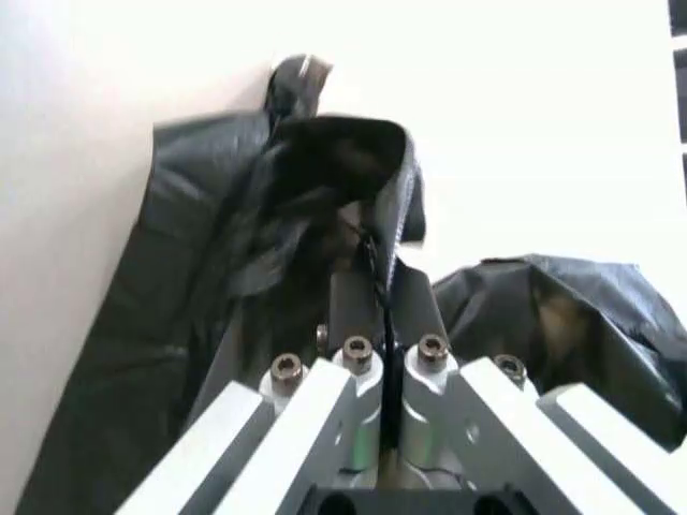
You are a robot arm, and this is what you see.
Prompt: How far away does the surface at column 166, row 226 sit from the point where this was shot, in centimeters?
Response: 34.7 cm.

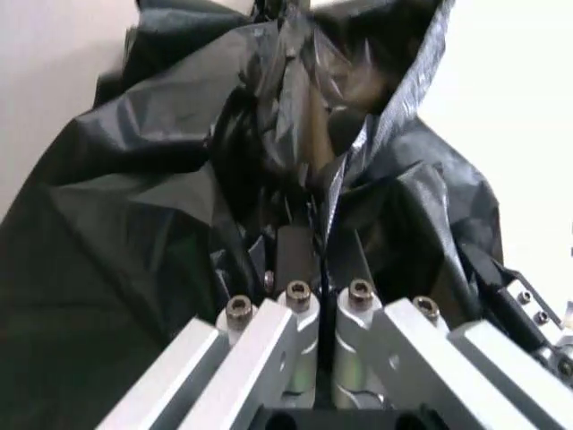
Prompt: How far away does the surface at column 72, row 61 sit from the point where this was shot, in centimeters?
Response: 26.6 cm.

